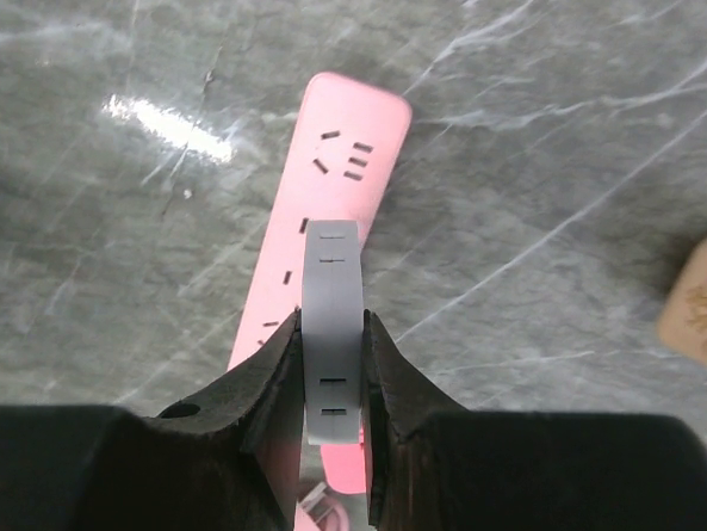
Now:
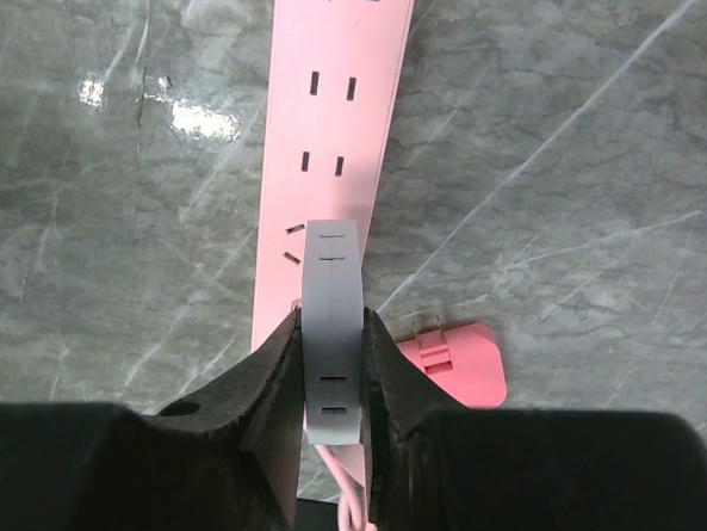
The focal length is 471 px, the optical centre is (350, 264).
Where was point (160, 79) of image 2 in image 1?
[186, 190]
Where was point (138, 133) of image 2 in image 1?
[160, 225]
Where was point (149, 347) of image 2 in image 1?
[128, 391]
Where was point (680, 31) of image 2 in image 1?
[583, 224]
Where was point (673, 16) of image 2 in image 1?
[579, 213]
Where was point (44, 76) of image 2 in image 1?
[94, 173]
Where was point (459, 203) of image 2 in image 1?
[406, 317]
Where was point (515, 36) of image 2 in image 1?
[464, 207]
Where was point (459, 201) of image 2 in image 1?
[406, 315]
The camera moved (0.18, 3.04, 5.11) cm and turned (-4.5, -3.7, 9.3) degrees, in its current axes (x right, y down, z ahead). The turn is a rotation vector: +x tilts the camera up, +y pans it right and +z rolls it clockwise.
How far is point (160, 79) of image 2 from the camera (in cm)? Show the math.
Same point in image 1: (186, 190)
Lens distortion: small
Without the rotation = (186, 190) rotated by (4.5, 3.7, -9.3) degrees = (205, 179)
Parallax in y = 179 − 79 = 100 px
Pixels from centre = 179 − 264 = -85 px
Depth = (focal length × move down − pixels from centre × move ahead) / parallax = (471 × 3.04 − (-85) × 5.11) / 100 = (1431.84 − (-434.35)) / 100 = 1866.19 / 100 = 18.7 cm
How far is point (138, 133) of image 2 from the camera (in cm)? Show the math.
Same point in image 1: (160, 225)
Lens distortion: small
Without the rotation = (160, 225) rotated by (4.5, 3.7, -9.3) degrees = (187, 217)
Parallax in y = 217 − 133 = 84 px
Pixels from centre = 217 − 264 = -47 px
Depth = (focal length × move down − pixels from centre × move ahead) / parallax = (471 × 3.04 − (-47) × 5.11) / 84 = (1431.84 − (-240.17)) / 84 = 1672.01 / 84 = 19.9 cm
